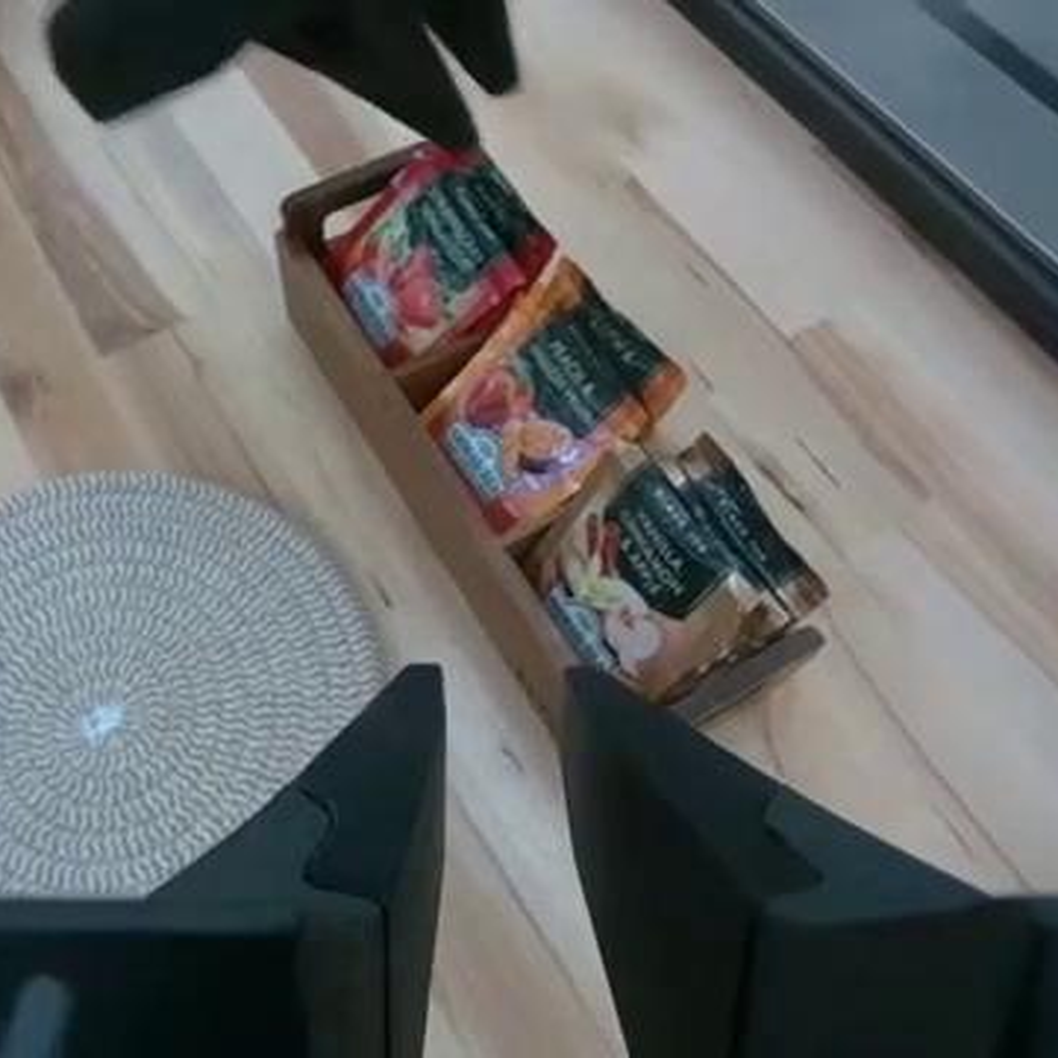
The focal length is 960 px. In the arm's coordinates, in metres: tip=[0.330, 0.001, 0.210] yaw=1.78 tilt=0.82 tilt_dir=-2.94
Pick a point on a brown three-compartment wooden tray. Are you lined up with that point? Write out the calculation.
Brown three-compartment wooden tray: pixel (348, 348)
Going straight down, the gripper lands at: (433, 897)
Gap right in the image ≈ -0.033 m
Gap up in the image ≈ 0.190 m
Image right, in the arm's axes = (cos(yaw), sin(yaw)) = (cos(1.78), sin(1.78)) = (-0.208, 0.978)
Image up, in the arm's axes = (-sin(yaw), cos(yaw)) = (-0.978, -0.208)
Move = gap right × image right + gap up × image up = -0.033 × (-0.208, 0.978) + 0.190 × (-0.978, -0.208) = (-0.179, -0.072) m
New position = tip + move = (0.330, 0.001) + (-0.179, -0.072) = (0.151, -0.071) m
Length of the move = √((-0.179)² + (-0.072)²) = 0.193 m
Lined up (within 0.02 m)? 0.193 ≥ 0.02, so no
